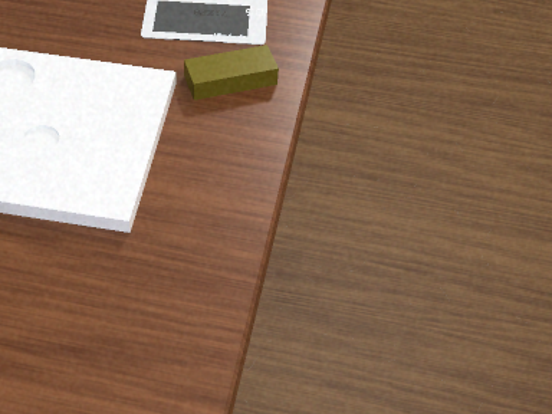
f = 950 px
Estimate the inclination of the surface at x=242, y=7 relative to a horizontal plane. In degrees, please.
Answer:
0°
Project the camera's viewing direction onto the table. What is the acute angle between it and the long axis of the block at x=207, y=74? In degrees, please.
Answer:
67°
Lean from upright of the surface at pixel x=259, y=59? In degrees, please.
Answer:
90°
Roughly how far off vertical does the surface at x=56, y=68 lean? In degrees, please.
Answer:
90°
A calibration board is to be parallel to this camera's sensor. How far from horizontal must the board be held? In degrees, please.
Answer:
40°
